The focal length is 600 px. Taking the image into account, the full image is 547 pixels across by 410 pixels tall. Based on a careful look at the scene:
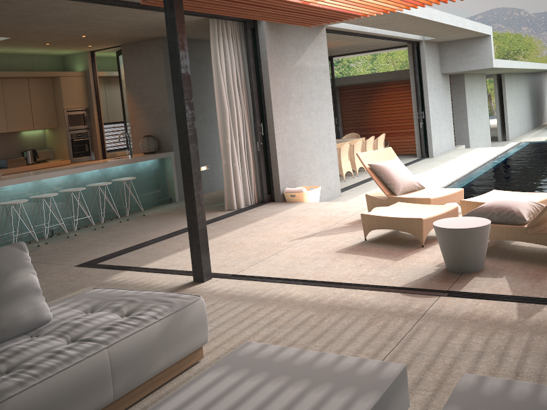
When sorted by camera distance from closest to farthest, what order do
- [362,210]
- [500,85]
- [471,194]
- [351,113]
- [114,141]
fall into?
1. [362,210]
2. [471,194]
3. [114,141]
4. [351,113]
5. [500,85]

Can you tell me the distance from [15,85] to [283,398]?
9.52 m

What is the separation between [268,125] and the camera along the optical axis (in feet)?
31.2

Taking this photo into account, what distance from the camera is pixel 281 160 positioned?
964cm

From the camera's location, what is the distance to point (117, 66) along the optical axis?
12967 mm

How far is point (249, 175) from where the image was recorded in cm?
956

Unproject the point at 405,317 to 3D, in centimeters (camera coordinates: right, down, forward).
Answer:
(89, 75, 413)

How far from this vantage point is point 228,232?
301 inches

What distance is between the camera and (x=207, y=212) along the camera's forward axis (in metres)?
9.28

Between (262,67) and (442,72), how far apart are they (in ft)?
31.8

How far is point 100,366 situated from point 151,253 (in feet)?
13.0

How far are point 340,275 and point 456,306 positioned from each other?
4.20 ft

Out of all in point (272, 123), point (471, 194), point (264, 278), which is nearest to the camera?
point (264, 278)

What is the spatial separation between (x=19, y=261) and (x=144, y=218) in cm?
584

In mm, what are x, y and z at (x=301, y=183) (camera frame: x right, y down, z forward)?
(473, -366, 10185)

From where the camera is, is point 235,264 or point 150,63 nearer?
point 235,264

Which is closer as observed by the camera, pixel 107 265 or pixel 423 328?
pixel 423 328

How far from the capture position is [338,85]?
62.9 feet

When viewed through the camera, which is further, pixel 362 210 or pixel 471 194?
pixel 471 194

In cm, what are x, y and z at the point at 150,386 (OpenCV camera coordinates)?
(-67, 98, 339)

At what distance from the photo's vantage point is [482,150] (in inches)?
682

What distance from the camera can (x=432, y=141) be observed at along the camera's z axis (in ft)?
54.2

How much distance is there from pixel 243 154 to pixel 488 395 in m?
7.12
